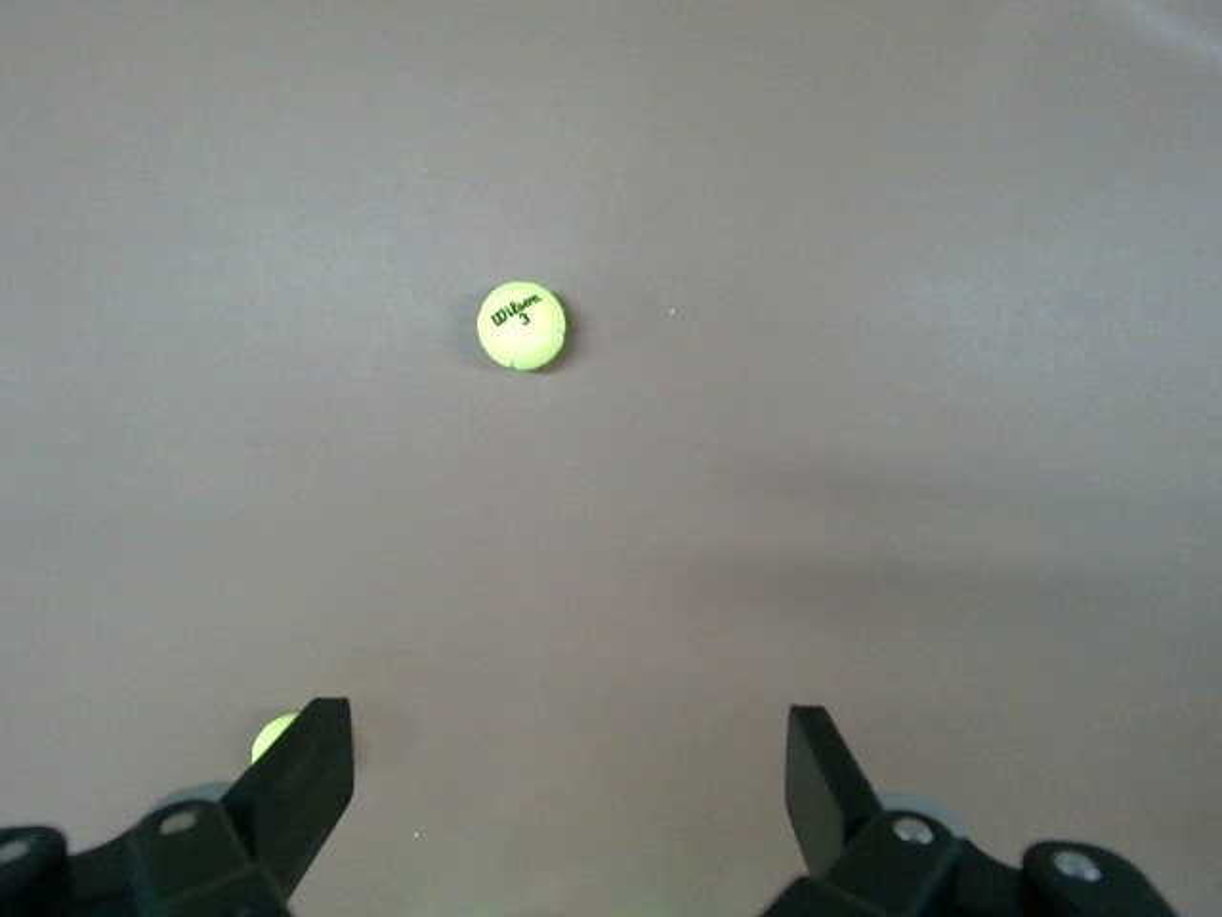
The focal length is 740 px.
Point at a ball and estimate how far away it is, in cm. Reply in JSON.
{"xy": [520, 323], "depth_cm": 55.6}
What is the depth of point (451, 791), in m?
0.673
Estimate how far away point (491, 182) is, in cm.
60.2
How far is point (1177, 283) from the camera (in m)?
0.609
